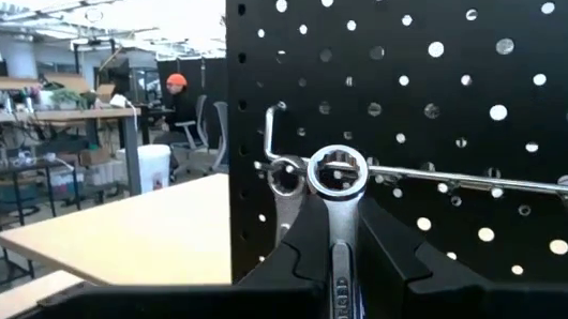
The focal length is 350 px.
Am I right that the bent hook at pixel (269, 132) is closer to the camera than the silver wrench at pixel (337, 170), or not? No
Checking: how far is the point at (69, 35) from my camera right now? Approx. 381.8 centimeters
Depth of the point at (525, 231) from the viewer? Approx. 13.5 centimeters
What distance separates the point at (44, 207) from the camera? Approx. 227.9 centimeters
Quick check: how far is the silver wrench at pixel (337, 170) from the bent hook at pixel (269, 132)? Approx. 8.0 centimeters
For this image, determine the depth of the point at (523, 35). Approx. 12.8 centimeters
